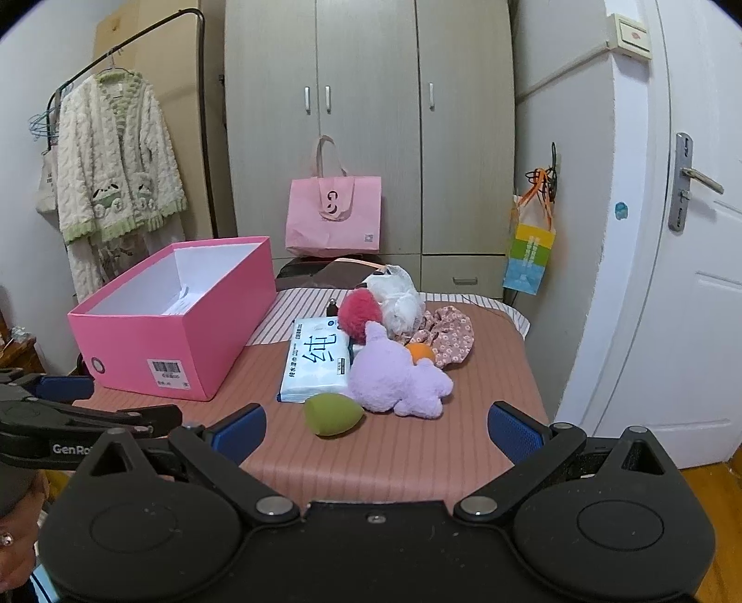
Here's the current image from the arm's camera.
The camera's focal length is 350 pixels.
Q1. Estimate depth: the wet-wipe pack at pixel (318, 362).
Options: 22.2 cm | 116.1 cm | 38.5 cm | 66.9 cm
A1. 38.5 cm

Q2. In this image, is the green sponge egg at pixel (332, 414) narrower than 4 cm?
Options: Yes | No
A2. No

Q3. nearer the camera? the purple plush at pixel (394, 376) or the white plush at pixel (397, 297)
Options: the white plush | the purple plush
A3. the purple plush

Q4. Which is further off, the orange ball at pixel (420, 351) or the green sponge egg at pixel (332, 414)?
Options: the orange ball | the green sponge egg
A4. the orange ball

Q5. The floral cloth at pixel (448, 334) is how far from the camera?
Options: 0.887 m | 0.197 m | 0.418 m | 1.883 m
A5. 0.418 m

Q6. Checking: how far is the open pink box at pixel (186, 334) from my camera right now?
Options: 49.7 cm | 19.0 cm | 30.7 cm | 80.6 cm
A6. 30.7 cm

